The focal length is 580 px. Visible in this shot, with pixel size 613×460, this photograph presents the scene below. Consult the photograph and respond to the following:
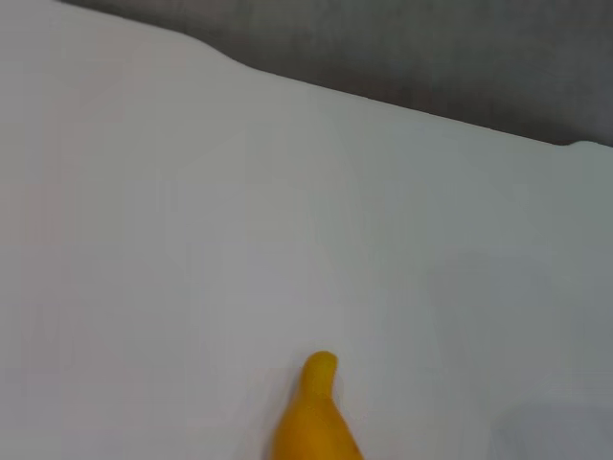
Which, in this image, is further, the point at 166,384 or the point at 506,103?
the point at 506,103

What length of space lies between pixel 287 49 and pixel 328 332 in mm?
276

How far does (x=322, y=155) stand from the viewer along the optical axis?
441 mm

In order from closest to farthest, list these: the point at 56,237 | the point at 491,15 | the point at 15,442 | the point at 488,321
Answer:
the point at 15,442 < the point at 56,237 < the point at 488,321 < the point at 491,15

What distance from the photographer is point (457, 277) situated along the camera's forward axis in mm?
407

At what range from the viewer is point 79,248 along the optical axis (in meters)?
0.315

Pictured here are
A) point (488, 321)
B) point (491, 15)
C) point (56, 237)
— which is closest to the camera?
point (56, 237)

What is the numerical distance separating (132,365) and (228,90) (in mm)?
243

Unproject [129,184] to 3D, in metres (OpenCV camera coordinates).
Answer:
(-0.103, -0.029, 0.355)

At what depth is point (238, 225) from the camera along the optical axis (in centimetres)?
36.5

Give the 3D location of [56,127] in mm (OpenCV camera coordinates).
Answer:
(-150, -65, 364)

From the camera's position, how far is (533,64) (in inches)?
20.99

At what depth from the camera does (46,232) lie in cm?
31.4

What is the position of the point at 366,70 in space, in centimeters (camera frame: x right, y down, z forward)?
(6.0, -14.6, 52.9)

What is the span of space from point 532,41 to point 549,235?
17.3cm

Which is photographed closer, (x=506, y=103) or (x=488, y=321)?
(x=488, y=321)

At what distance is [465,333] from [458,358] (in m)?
0.022

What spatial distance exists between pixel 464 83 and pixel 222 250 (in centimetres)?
31.8

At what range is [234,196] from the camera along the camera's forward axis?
0.380 metres

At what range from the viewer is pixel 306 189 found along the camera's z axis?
1.344ft

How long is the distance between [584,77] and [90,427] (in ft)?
1.670

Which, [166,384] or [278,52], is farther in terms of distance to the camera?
[278,52]

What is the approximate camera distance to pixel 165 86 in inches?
16.79
